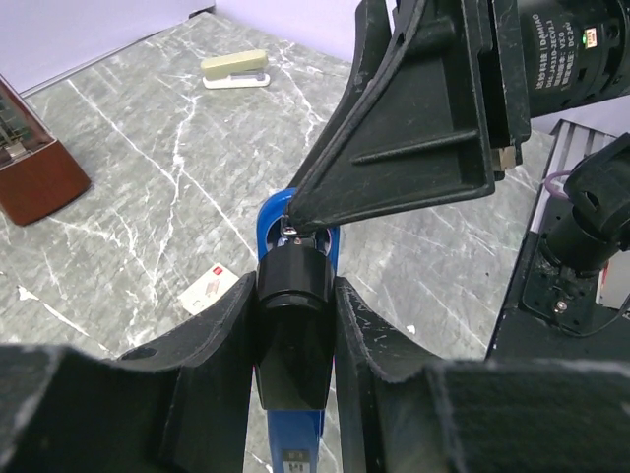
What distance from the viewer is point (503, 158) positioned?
0.152 meters

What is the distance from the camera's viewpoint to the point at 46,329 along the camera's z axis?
0.358 meters

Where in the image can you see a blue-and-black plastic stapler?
(292, 356)

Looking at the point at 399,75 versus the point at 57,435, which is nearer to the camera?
the point at 57,435

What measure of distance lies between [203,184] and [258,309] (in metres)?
0.395

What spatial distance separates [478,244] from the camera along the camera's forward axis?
0.453 m

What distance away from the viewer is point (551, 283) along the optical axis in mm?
413

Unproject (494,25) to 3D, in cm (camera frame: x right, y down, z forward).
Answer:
(6.6, -7.8, 13.9)

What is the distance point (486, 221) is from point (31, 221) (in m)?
0.535

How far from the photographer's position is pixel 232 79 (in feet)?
2.010

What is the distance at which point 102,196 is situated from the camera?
0.463 m

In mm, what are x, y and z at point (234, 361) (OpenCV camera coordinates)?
(-14, 22, 70)

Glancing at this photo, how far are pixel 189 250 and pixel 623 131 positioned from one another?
2.163 ft

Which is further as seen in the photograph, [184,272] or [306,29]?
[306,29]

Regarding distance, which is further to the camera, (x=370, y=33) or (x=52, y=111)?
(x=52, y=111)

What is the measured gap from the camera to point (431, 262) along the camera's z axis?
0.434 meters

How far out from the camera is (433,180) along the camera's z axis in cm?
15.4

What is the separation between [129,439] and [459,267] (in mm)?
440
